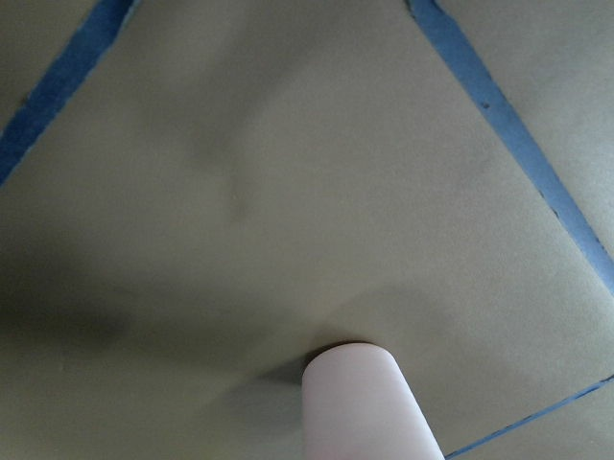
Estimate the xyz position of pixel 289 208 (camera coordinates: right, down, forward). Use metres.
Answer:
(-0.008, -0.008, 0.185)

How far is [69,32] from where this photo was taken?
13.0cm

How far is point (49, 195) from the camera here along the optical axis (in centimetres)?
16.4

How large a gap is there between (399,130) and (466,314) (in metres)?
0.136

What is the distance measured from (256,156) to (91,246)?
3.13 inches

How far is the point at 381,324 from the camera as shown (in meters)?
0.250

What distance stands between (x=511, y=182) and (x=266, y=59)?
0.119m

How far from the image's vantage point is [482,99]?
0.165 meters

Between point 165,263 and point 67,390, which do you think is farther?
point 67,390

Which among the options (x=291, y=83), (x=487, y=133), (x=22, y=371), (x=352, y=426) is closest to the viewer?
(x=291, y=83)

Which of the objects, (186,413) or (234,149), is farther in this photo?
(186,413)

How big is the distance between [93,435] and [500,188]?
281 mm

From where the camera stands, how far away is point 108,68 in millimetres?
138

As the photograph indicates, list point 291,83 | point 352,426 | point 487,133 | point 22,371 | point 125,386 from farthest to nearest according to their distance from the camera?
point 125,386 > point 22,371 > point 352,426 > point 487,133 > point 291,83

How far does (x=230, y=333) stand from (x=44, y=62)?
0.496 ft

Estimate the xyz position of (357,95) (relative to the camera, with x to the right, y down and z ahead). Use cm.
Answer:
(1.7, -4.7, 15.6)

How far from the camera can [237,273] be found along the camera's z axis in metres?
0.206

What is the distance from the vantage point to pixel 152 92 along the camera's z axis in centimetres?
14.5

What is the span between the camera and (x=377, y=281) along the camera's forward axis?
0.737 feet

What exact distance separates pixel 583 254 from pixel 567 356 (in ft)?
0.362

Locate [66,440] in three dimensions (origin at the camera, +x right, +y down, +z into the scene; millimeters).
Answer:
(-153, 135, 281)

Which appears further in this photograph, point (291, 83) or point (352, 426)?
point (352, 426)

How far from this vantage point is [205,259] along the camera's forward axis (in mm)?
197
